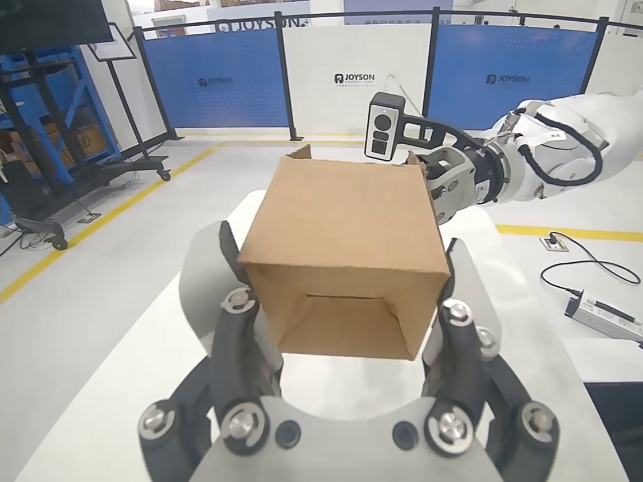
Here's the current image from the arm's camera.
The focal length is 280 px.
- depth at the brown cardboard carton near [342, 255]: 10 centimeters
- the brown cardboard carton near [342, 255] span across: 8 centimeters
